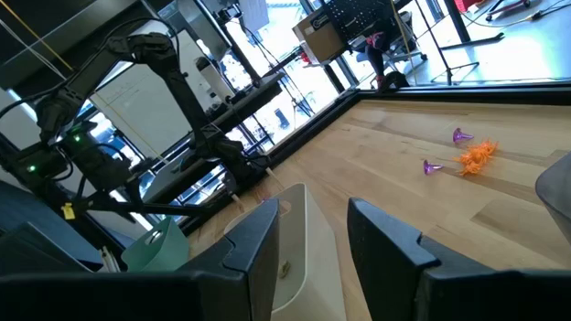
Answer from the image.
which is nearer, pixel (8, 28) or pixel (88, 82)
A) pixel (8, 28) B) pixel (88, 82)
B

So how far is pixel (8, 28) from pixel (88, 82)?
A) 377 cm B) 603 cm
A

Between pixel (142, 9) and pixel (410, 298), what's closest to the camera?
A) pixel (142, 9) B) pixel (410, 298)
B

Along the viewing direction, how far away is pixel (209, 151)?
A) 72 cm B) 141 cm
A

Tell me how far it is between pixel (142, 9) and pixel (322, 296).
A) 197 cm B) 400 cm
B

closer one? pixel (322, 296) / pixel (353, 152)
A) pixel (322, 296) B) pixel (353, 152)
A

